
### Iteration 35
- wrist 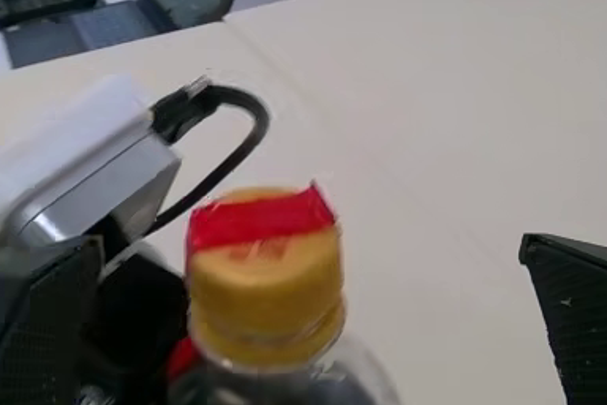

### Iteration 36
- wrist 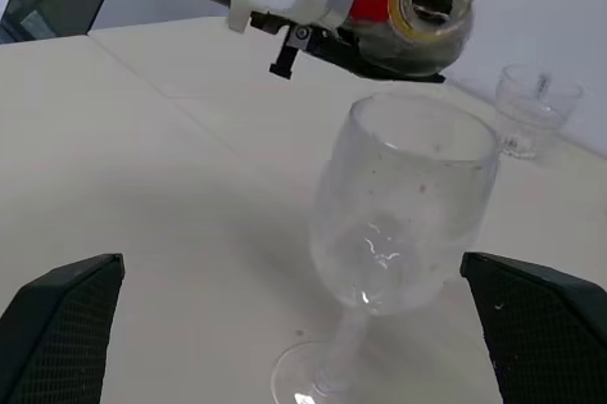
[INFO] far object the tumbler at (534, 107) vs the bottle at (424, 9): The tumbler
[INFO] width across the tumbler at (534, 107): 8 cm
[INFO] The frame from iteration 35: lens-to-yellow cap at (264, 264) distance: 11 cm
